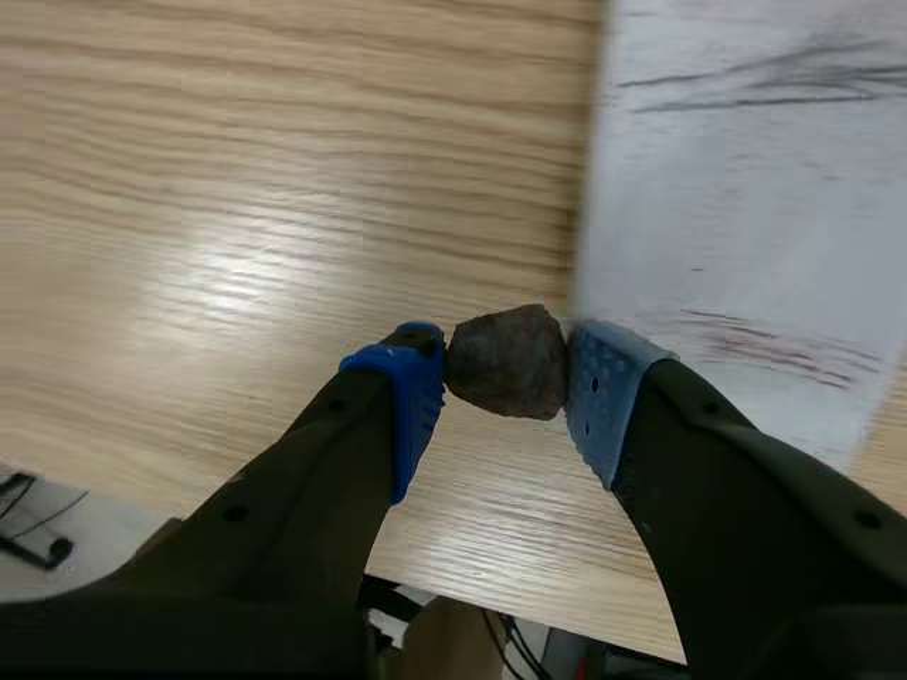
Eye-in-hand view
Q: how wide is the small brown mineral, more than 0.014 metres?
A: yes
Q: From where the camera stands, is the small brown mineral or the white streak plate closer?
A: the white streak plate
